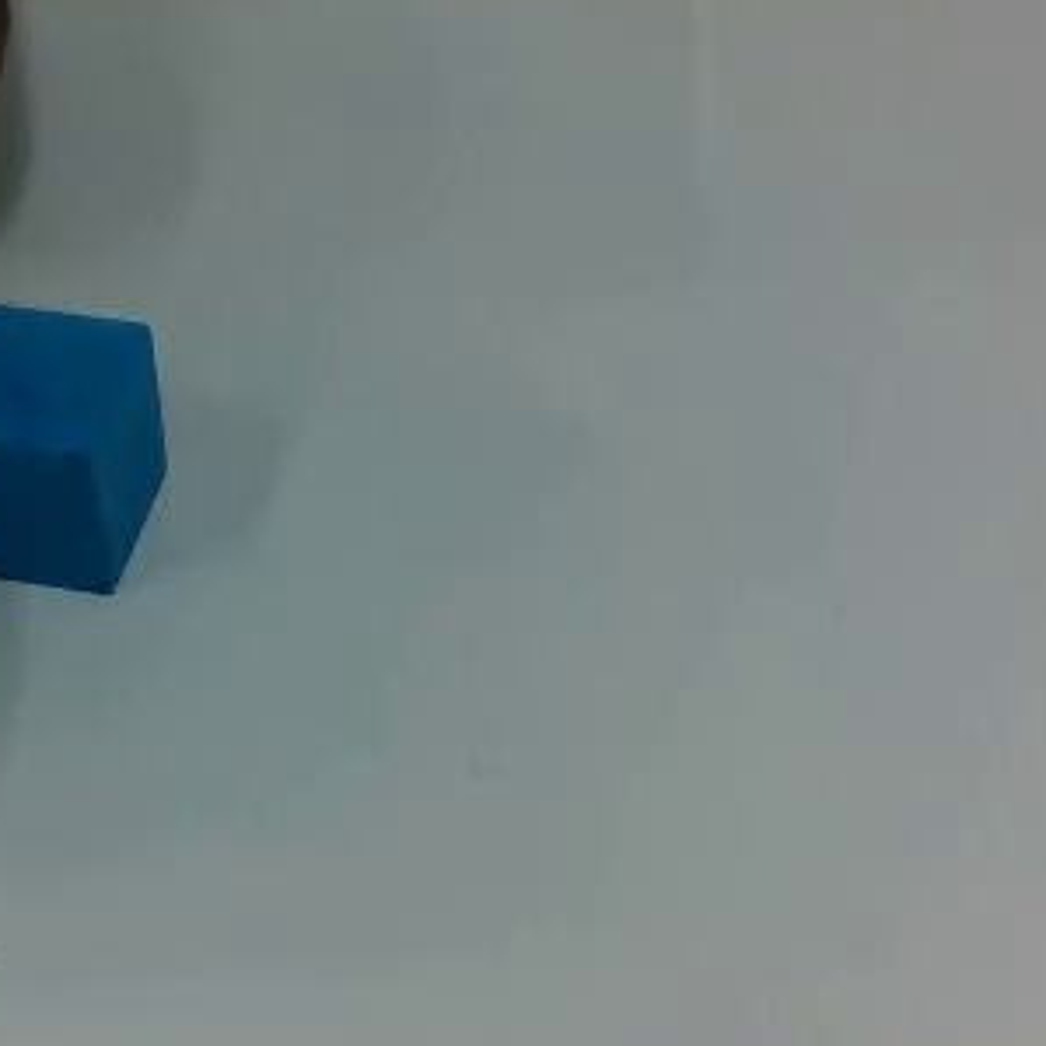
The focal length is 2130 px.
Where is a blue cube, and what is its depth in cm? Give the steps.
Pixel: (36, 449)
Opposite edges: (19, 581), (51, 310)
Apparent size = √((51 - 19)² + (581 - 310)²) = 273 px
Physical size ≈ 6.8 cm
Distance = focal length × physical size / apparent size = 2130 × 6.8 / 273 = 53.1 cm
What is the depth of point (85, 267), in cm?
62.4
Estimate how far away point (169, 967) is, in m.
0.464
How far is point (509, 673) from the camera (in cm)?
51.2
